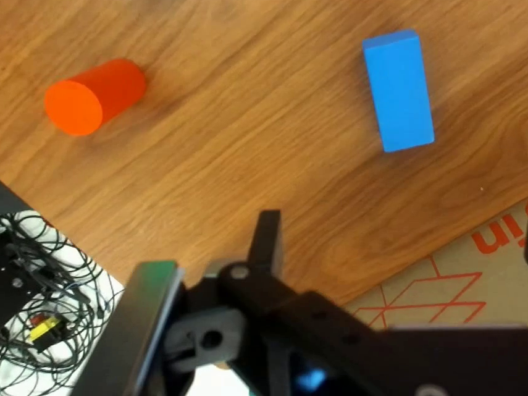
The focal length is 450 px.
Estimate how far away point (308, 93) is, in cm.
29.2
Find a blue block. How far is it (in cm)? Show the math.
Location: (391, 50)
Edge pixels: (389, 34), (411, 147)
Apparent size = √((411 - 389)² + (147 - 34)²) = 115 px
Physical size ≈ 6.2 cm
Depth = focal length · physical size / apparent size = 450 · 6.2 / 115 = 24.3 cm
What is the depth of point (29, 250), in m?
1.256
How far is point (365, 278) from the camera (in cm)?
35.2
